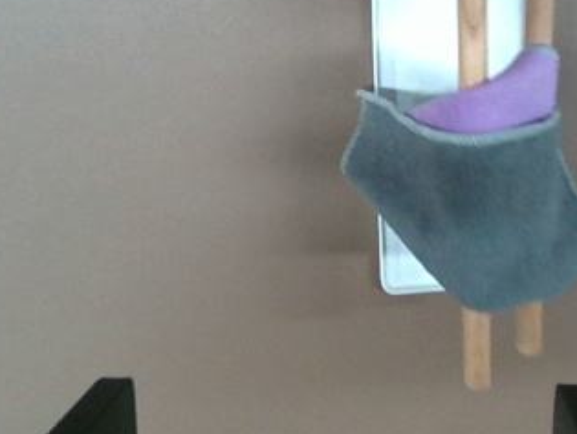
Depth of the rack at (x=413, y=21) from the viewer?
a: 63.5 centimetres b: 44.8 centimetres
b

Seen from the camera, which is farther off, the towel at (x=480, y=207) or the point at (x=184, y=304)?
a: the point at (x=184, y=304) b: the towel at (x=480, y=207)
a

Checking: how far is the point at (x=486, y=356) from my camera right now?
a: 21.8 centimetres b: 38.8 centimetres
b

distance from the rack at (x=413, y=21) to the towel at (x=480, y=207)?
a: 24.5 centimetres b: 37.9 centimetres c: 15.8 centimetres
c

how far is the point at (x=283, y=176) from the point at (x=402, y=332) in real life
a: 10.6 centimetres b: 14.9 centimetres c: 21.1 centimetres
b

